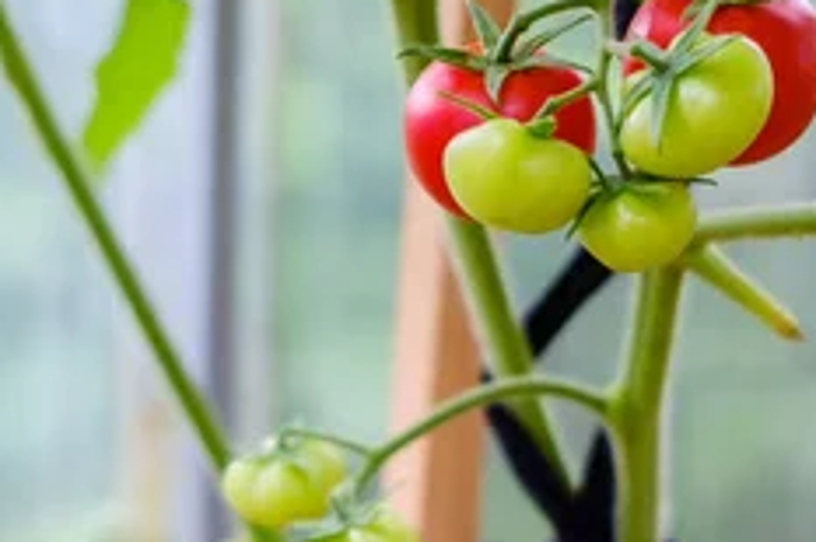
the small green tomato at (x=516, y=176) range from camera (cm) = 37.8
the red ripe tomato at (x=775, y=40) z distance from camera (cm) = 39.4
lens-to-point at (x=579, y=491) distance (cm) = 52.5
